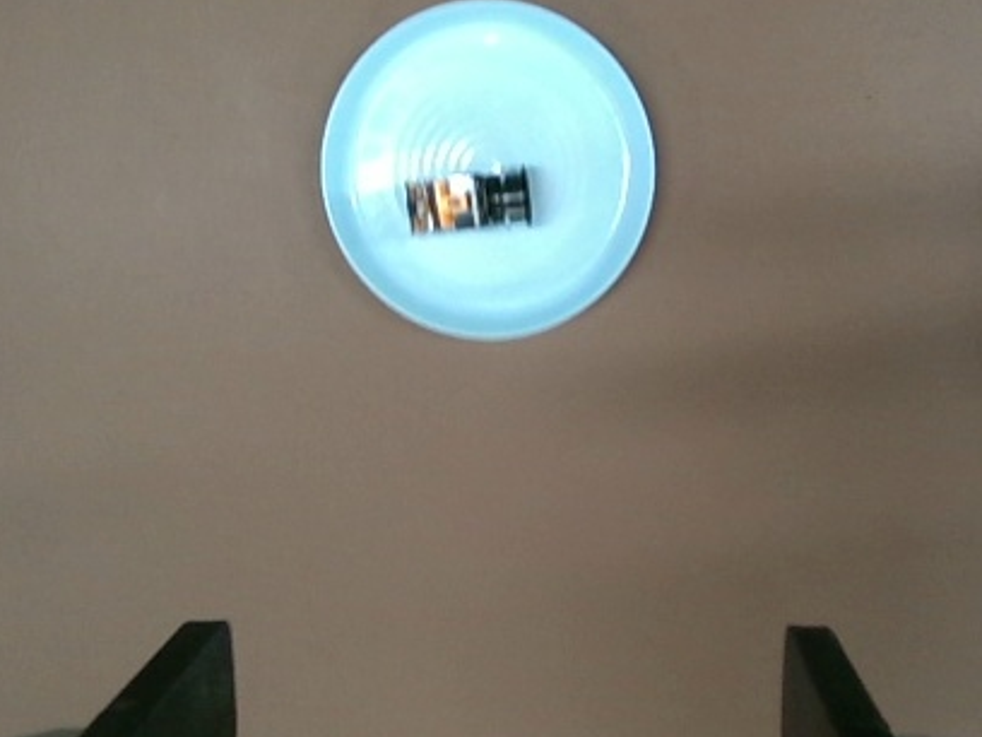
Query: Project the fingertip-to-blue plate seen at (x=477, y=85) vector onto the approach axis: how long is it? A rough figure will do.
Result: ~37 cm
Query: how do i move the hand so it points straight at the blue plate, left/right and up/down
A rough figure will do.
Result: left by 4 cm; up by 16 cm
